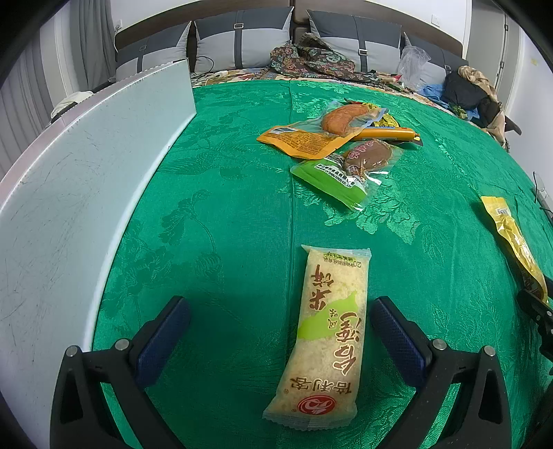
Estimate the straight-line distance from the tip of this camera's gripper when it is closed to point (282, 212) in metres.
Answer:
0.06

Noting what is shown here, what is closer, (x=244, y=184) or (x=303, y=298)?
(x=303, y=298)

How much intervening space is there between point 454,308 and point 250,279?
0.14 metres

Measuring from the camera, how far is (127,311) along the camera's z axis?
4.12 inches

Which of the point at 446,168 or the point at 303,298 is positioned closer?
the point at 303,298

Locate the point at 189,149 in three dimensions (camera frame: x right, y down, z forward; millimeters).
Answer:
(-100, -99, 209)

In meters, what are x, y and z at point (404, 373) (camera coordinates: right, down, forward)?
(0.052, 0.056, 0.063)

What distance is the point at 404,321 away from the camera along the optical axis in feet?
0.26

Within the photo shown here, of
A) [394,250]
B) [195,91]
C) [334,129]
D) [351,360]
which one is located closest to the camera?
[351,360]

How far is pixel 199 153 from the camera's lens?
203 millimetres

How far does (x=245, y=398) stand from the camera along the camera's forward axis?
8.2 cm

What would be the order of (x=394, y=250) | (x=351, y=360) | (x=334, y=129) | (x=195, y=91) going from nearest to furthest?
(x=351, y=360) → (x=394, y=250) → (x=334, y=129) → (x=195, y=91)

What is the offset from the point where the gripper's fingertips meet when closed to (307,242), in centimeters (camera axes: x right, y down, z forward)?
(1.8, -3.2, 0.5)

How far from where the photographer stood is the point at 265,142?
20.8cm

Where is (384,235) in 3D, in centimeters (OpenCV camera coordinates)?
(7.5, -0.2, 13.9)

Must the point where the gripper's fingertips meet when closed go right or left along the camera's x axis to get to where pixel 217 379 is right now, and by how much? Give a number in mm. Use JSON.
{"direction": "left", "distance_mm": 31}

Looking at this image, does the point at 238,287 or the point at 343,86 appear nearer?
the point at 238,287

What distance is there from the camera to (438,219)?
5.85 inches

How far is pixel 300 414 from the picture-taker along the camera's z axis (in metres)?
0.07

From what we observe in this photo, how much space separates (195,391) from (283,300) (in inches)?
2.80

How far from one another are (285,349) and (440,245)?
139 millimetres

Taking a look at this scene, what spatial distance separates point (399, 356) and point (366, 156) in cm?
15.3

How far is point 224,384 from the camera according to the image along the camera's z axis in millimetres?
86

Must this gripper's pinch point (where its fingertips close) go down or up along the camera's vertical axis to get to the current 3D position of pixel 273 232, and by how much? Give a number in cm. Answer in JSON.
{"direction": "up", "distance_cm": 3.8}

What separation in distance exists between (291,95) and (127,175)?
1.001 feet

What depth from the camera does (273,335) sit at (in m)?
0.10

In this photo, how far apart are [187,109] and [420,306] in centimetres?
34.7
